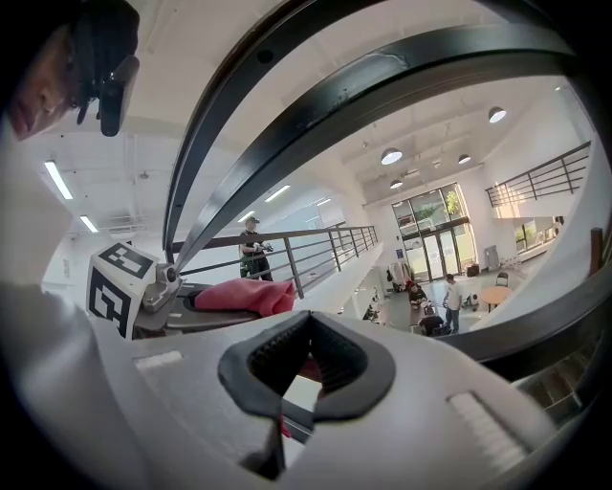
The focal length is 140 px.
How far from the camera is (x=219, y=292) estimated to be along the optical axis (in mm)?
146

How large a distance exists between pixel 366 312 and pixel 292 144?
391.8 cm

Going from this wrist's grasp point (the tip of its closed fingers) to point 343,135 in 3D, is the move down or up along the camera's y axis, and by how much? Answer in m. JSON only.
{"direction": "up", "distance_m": 0.133}

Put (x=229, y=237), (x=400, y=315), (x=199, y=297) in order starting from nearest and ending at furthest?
(x=199, y=297)
(x=229, y=237)
(x=400, y=315)

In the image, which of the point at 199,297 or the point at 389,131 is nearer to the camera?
the point at 199,297

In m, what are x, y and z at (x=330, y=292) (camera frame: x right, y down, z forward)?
(0.263, 0.678, 1.880)

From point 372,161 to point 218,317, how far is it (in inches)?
223.61

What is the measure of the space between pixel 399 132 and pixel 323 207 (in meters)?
3.36

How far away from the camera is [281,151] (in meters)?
0.10

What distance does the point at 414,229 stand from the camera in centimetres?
585.2

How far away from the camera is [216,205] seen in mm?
155

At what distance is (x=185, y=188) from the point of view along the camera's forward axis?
0.944ft

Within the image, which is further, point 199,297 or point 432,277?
point 432,277

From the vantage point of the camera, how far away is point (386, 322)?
4335 millimetres

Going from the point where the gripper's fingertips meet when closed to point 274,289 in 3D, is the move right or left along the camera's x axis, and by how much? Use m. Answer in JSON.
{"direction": "left", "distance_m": 0.034}

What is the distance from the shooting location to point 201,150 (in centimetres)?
21.7

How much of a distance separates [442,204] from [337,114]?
25.672 feet

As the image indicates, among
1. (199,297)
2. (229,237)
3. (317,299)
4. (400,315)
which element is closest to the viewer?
(199,297)

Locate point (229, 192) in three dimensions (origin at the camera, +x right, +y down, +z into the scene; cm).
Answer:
(-8.6, -5.2, 13.6)

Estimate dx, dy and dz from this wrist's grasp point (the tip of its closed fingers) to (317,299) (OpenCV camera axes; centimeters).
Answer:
(9.0, 62.2, 153.6)

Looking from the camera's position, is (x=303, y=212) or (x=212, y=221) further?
(x=303, y=212)

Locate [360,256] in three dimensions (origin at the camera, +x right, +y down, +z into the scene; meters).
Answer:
(1.423, 0.394, 3.971)

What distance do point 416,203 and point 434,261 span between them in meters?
2.85

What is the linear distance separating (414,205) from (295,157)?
7.56 m

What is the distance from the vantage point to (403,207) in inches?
236.67

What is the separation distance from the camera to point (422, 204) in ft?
18.15

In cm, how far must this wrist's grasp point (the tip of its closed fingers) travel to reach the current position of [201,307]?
12.2
